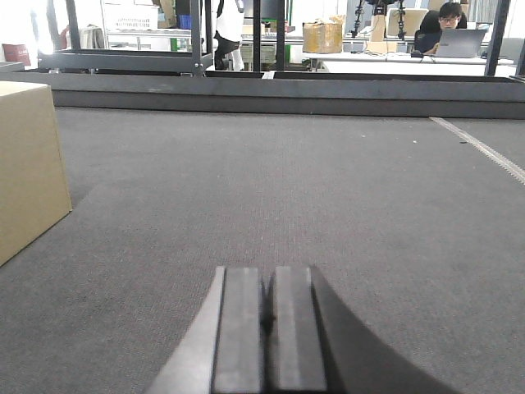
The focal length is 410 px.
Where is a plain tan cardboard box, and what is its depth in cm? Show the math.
Position in the image: (35, 200)
Edge pixels: (35, 84), (35, 238)
Span in the image = 238 − 84 = 154 px
True span ≈ 16.4 cm
Depth = focal length × true span ÷ span in the image = 410 × 16.4 ÷ 154 = 43.7 cm
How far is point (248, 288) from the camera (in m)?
0.10
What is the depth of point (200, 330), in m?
0.09
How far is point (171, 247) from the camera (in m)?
0.43
